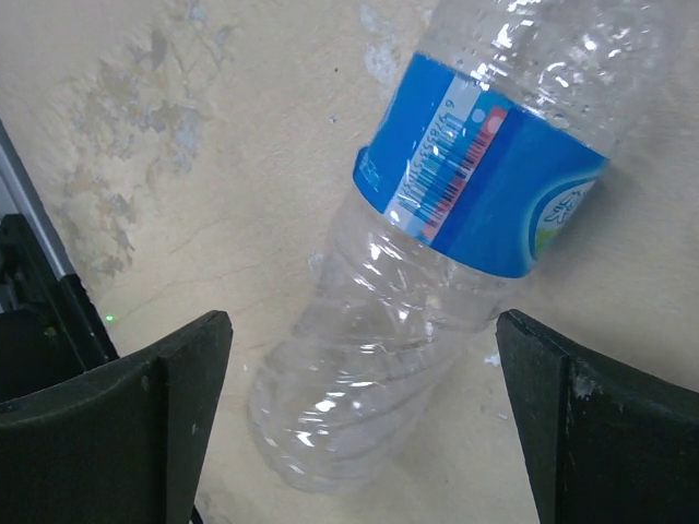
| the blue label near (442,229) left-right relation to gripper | right |
